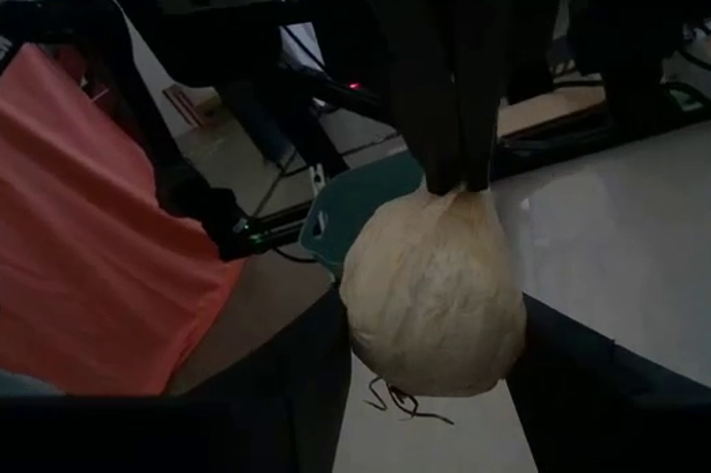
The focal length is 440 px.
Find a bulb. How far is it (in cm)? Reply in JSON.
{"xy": [431, 304], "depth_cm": 9.0}
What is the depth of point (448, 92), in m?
0.09
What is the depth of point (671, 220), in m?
0.37
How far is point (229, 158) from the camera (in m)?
4.11
